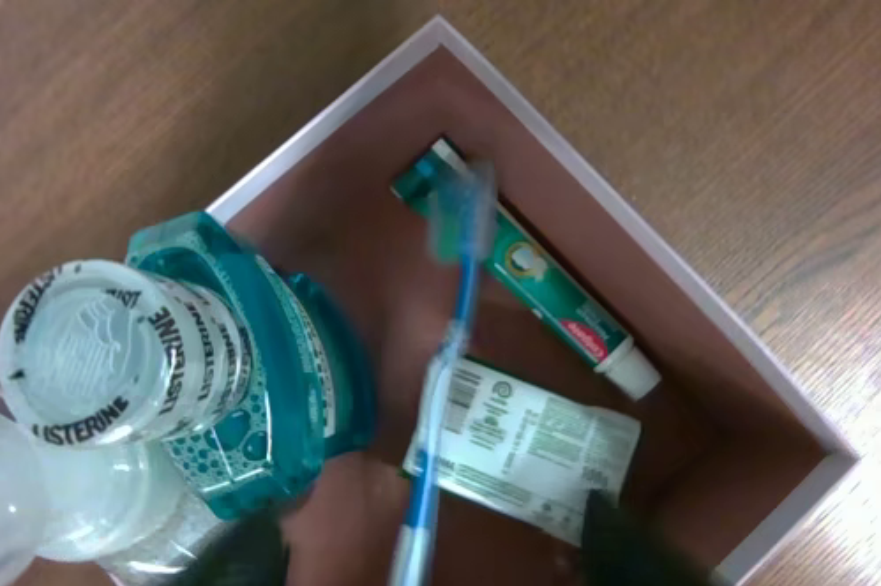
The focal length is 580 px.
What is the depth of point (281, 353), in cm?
13.9
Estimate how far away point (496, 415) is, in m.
0.234
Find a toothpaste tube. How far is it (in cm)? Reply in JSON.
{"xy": [521, 265], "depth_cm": 25.0}
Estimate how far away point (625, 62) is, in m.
0.281
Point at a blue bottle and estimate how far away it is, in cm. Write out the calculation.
Location: (302, 417)
Edges: (202, 213), (297, 496)
Size in the image = √((297 − 202)² + (496 − 213)²) = 299 px
True size ≈ 7.5 cm
Distance = focal length × true size ÷ size in the image = 580 × 7.5 ÷ 299 = 14.5 cm
